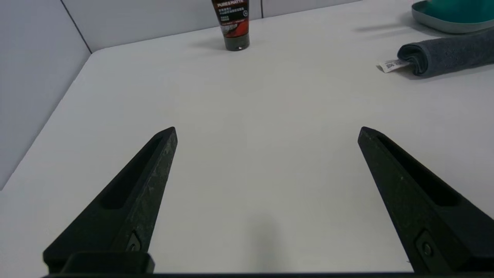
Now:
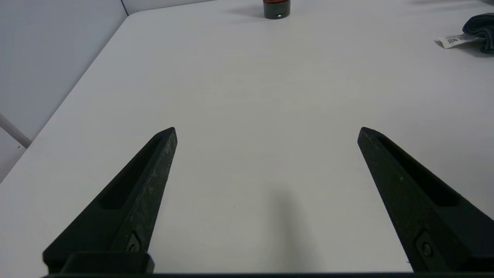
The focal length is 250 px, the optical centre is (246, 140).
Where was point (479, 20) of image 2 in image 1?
[408, 48]
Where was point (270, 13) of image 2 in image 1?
[231, 46]
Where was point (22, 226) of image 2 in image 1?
out of view
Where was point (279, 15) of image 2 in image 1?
[240, 47]
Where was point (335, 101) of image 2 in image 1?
[295, 129]
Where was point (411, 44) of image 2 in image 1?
[358, 69]
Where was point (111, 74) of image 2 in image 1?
[78, 116]
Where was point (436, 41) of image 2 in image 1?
[377, 66]
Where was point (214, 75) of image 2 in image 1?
[181, 111]
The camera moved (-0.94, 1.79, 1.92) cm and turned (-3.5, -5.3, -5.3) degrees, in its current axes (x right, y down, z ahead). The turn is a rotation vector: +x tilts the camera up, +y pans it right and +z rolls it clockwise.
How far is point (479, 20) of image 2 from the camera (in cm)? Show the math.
Same point in image 1: (408, 48)
Lens distortion: small
Corrected for the turn = (408, 48) rotated by (3.5, 5.3, 5.3) degrees = (457, 41)
Disparity in x = 457 - 479 = -22 px
Pixels from centre = 457 - 246 = 211 px
Depth = (focal length * move right - pixels from centre * move ahead) / disparity = (250 * (-0.94) - 211 * 1.92) / (-22) = (-235 - 405.12) / (-22) = -640.12 / (-22) = 29.1 cm
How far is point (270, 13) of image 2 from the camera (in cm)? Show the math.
Same point in image 1: (231, 46)
Lens distortion: small
Corrected for the turn = (231, 46) rotated by (3.5, 5.3, 5.3) degrees = (264, 28)
Disparity in y = 28 - 13 = 15 px
Pixels from centre = 28 - 140 = -112 px
Depth = (focal length * move down - pixels from centre * move ahead) / disparity = (250 * 1.79 - (-112) * 1.92) / 15 = (447.5 - (-215.04)) / 15 = 662.54 / 15 = 44.2 cm
